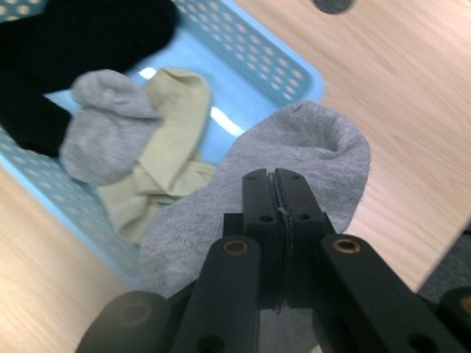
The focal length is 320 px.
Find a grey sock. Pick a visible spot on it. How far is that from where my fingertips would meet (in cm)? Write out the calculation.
Where the fingertips would meet: at (267, 194), depth ≈ 11.2 cm
Grey sock: at (114, 124), depth ≈ 30.8 cm
Forward = object depth − fingertip depth = 30.8 − 11.2 = 19.6 cm
Right of the fingertips ≈ -13.2 cm
Down from the fingertips ≈ -5.7 cm
Total distance = √(forward² + right² + down²) = √(19.6² + (-13.2)² + (-5.7)²) = 24.3 cm
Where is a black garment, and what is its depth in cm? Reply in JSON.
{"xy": [21, 59], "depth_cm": 32.3}
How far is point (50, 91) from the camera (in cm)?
32.6
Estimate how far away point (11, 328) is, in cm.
30.4
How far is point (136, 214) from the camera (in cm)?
28.1
